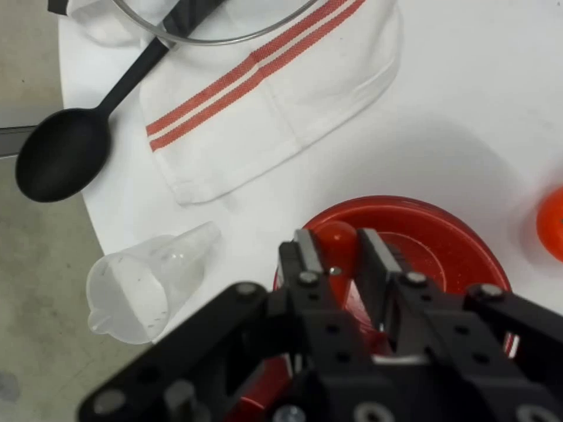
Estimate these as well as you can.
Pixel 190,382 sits 88 millimetres from the camera.
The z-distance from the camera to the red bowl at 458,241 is 298 millimetres.
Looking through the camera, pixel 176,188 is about 428 millimetres away.
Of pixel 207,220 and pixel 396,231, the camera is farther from pixel 207,220.
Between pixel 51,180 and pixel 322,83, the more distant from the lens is pixel 51,180.
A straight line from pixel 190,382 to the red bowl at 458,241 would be 251 millimetres long.
